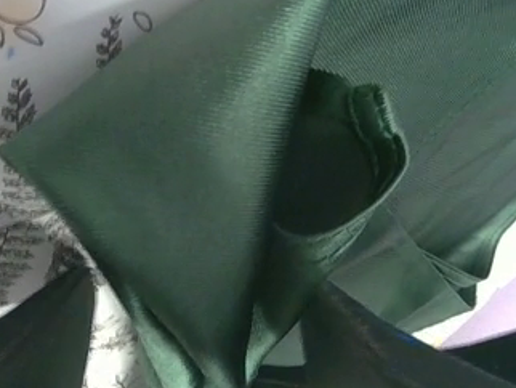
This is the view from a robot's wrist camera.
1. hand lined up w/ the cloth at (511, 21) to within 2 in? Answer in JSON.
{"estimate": false}
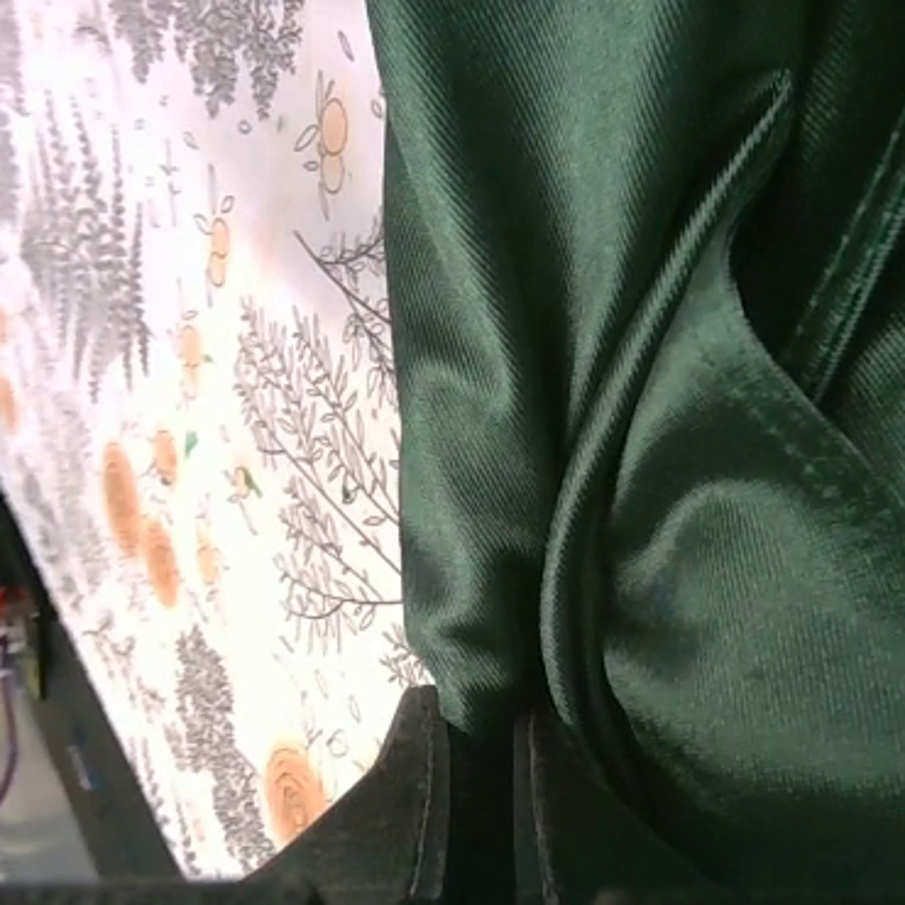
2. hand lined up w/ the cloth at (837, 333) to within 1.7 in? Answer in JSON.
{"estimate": false}
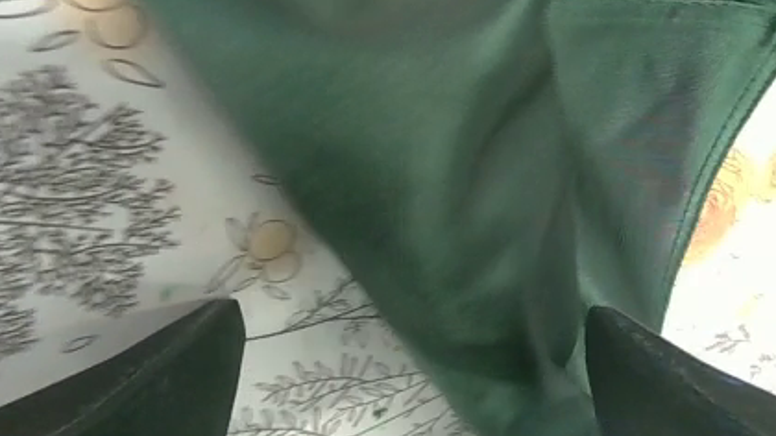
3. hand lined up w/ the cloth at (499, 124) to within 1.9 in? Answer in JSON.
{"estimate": true}
